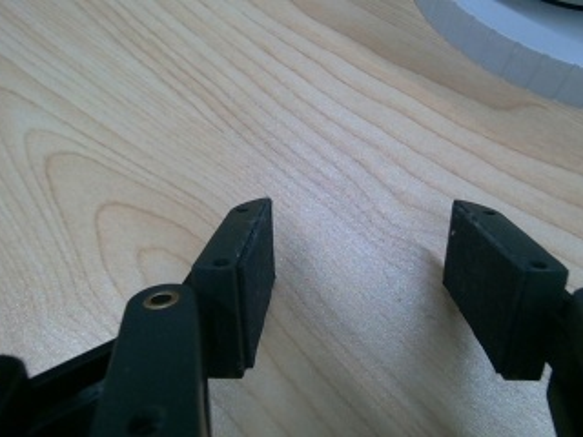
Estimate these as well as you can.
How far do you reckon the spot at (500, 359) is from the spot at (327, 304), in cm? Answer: Somewhere around 4.5 centimeters.
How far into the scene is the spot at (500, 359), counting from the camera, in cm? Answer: 7.1 centimeters.
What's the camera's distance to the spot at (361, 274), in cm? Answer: It's roughly 10.7 centimeters from the lens.
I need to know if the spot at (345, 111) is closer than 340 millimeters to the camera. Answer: Yes.
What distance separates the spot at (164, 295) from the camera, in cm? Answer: Estimated at 6.9 centimeters.
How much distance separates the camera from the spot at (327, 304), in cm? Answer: About 10.4 centimeters.
